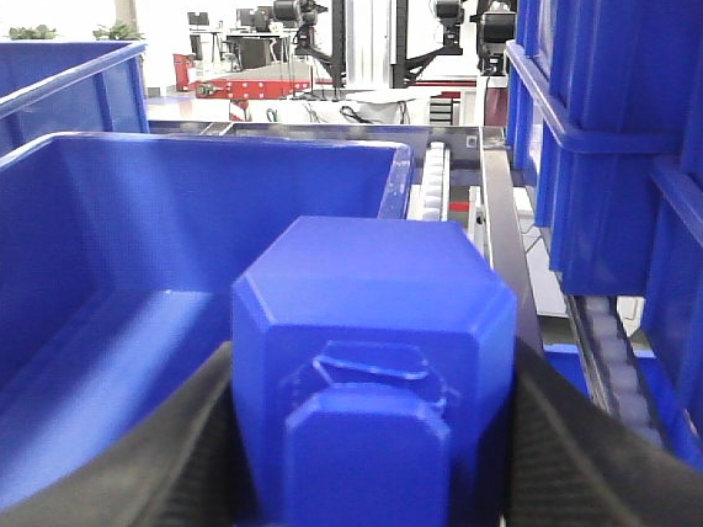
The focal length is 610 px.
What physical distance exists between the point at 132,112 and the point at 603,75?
0.76 m

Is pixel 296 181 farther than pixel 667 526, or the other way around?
pixel 296 181

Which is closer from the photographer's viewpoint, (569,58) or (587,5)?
(587,5)

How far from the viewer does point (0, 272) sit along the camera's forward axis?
1.691 ft

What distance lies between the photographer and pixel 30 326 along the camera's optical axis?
555mm

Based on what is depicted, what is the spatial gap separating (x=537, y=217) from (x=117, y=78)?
2.161 feet

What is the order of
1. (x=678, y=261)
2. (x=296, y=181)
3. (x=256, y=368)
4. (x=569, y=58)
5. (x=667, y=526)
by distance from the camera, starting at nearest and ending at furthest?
1. (x=667, y=526)
2. (x=256, y=368)
3. (x=678, y=261)
4. (x=296, y=181)
5. (x=569, y=58)

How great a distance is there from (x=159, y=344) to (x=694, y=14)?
0.54 metres

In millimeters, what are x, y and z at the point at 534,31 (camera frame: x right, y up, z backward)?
(252, 320, -819)

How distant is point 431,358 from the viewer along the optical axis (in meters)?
0.09

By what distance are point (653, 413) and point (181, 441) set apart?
49.1 cm

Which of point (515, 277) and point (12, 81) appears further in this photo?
point (12, 81)

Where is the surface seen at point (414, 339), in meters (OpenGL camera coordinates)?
(0.009, -0.011, -0.087)

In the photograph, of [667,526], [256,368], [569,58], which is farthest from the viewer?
[569,58]

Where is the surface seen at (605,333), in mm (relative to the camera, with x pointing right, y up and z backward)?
(243, -66, -584)

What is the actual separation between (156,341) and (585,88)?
45.3 centimetres

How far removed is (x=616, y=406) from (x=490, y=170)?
0.45 meters

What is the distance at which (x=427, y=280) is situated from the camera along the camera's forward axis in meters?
0.10

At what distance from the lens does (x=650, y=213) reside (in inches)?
21.94

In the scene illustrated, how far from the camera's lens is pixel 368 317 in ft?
0.29

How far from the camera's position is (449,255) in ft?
0.38

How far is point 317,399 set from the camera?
8.6 centimetres

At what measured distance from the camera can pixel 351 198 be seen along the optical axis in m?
0.56
